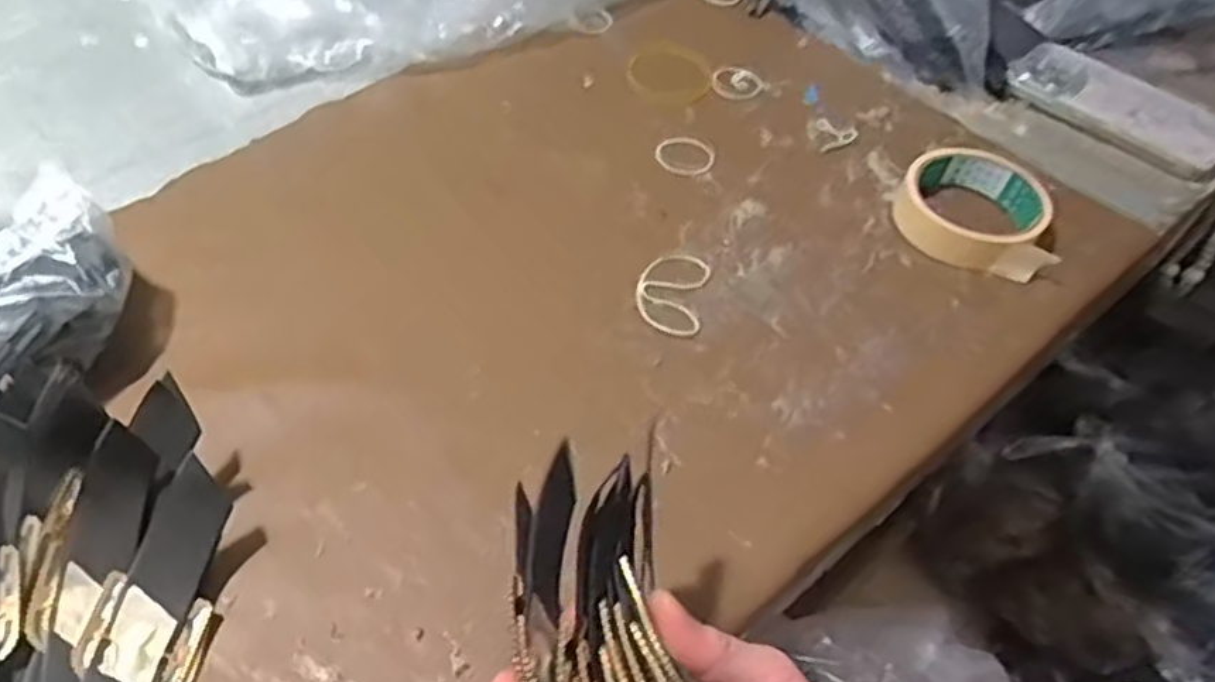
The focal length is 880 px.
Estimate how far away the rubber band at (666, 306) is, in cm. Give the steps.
Edge pixels: (672, 253), (672, 337)
Actual span ≈ 5.3 cm
Span in the image = 337 - 253 = 84 px
Depth = focal length · actual span / span in the image = 880 · 5.3 / 84 = 55.5 cm
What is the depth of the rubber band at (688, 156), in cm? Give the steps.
Edge pixels: (653, 156), (715, 156)
Actual span ≈ 4.4 cm
Span in the image = 715 - 653 = 62 px
Depth = focal length · actual span / span in the image = 880 · 4.4 / 62 = 62.5 cm
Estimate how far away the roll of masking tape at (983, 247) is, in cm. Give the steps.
Edge pixels: (891, 215), (1053, 215)
Actual span ≈ 10.8 cm
Span in the image = 1053 - 891 = 162 px
Depth = focal length · actual span / span in the image = 880 · 10.8 / 162 = 58.7 cm
